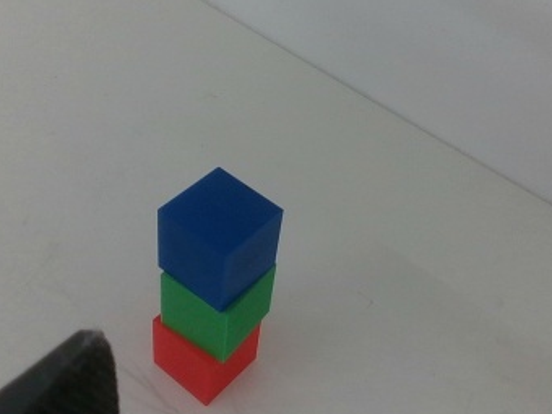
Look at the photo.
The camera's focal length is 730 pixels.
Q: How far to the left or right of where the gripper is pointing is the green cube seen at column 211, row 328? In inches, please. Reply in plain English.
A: Something like 2.5 inches to the left.
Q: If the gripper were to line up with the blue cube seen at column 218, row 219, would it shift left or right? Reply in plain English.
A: It's left for the blue cube seen at column 218, row 219.
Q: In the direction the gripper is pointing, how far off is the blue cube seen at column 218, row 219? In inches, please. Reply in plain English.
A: It's 10.8 inches.
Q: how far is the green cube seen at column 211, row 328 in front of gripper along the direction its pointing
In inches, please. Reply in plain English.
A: 11.0 inches along the approach axis.
